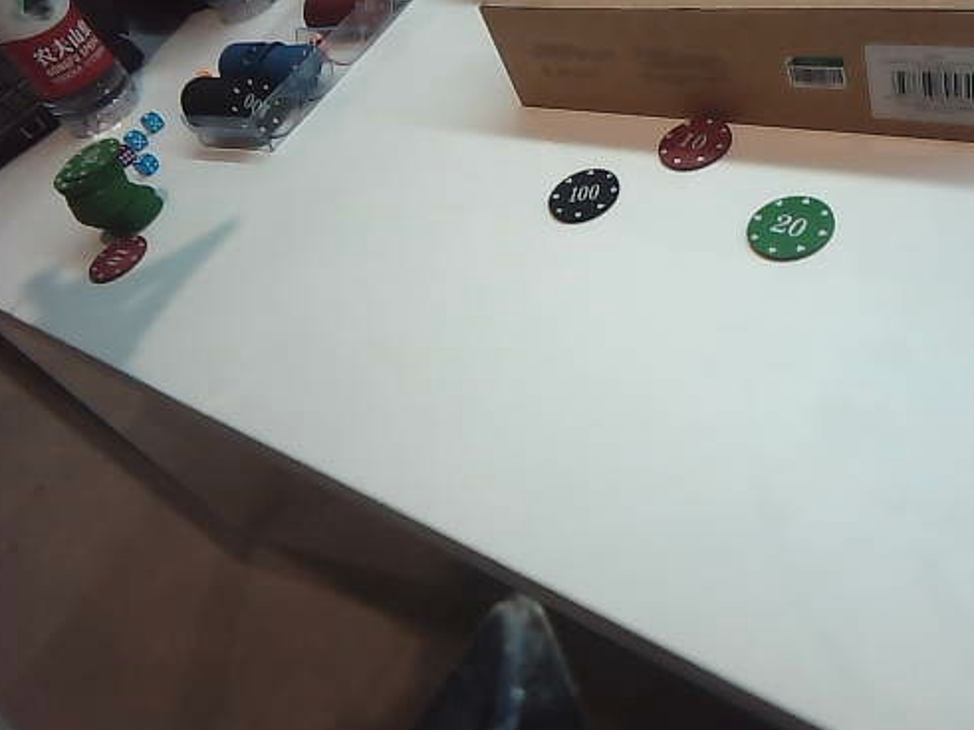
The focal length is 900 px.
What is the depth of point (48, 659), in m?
1.24
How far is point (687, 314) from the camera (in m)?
0.39
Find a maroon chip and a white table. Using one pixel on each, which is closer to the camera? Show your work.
Maroon chip: at (693, 143), depth ~ 46.2 cm
White table: at (907, 449), depth ~ 31.1 cm
Comparison: 31.1 < 46.2
Closer to the camera: white table
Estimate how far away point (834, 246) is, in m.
0.39
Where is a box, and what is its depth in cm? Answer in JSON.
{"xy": [788, 30], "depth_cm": 40.9}
